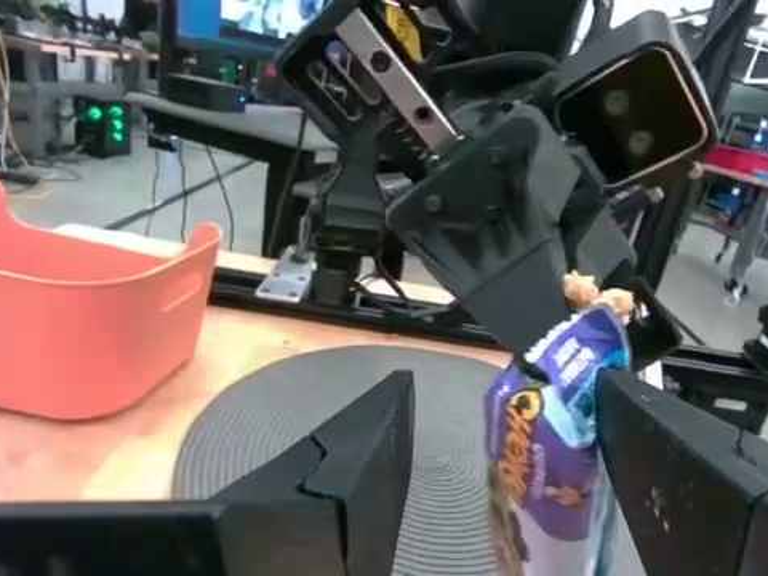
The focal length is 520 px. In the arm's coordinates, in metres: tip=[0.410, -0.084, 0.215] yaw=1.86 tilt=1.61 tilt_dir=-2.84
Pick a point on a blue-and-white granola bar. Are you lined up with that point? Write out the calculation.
Blue-and-white granola bar: at (551, 431)
Spot straight below the gripper: below the image
Offset right in the image ≈ 0.014 m
Offset up in the image ≈ 0.002 m
Image right, in the arm's axes = (cos(yaw), sin(yaw)) = (cos(1.86), sin(1.86)) = (-0.285, 0.958)
Image up, in the arm's axes = (-sin(yaw), cos(yaw)) = (-0.958, -0.285)
Move = offset right × image right + offset up × image up = 0.014 × (-0.285, 0.958) + 0.002 × (-0.958, -0.285) = (-0.006, 0.013) m
Target = tip + move = (0.410, -0.084) + (-0.006, 0.013) = (0.404, -0.071) m
Distance to move = √((-0.006)² + 0.013²) = 0.014 m
Lined up (within 0.02 m)? 0.014 < 0.02, so yes
